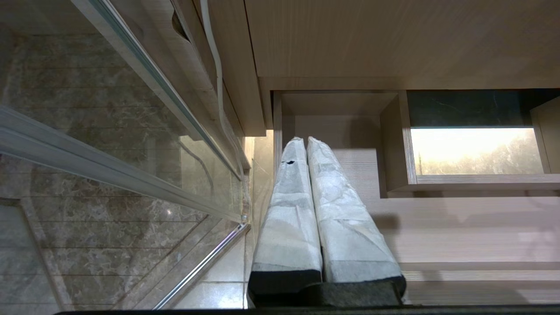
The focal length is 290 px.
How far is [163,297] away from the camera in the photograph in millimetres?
795

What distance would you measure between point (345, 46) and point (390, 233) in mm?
428

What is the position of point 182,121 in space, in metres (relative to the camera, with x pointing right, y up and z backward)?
(-0.129, 0.059, -0.390)

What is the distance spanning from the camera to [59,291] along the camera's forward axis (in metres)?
0.813

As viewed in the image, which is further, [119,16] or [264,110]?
[264,110]

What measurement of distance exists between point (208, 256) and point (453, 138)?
0.738 metres

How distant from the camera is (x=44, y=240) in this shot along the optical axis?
849 mm

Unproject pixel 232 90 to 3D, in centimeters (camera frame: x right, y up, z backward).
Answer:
(-8.1, 13.7, -52.2)

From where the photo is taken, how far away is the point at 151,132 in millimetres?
306

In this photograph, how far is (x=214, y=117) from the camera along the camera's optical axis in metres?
0.510

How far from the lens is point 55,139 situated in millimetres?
168

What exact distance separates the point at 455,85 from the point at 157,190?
53.9 cm

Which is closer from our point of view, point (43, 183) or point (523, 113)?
point (523, 113)

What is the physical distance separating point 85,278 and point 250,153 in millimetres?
596

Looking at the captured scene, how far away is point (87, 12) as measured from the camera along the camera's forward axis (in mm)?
211

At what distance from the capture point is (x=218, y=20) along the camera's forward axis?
1.146 feet

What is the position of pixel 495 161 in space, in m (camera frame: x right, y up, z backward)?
(0.546, 0.009, -0.689)

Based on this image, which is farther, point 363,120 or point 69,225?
point 69,225

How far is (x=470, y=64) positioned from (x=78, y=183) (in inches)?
39.72

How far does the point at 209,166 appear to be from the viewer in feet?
1.760

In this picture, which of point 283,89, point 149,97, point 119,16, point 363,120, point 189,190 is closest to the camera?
point 119,16

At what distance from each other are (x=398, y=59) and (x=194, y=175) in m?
0.364

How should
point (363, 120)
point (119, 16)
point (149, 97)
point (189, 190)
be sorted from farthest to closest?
point (363, 120), point (189, 190), point (149, 97), point (119, 16)
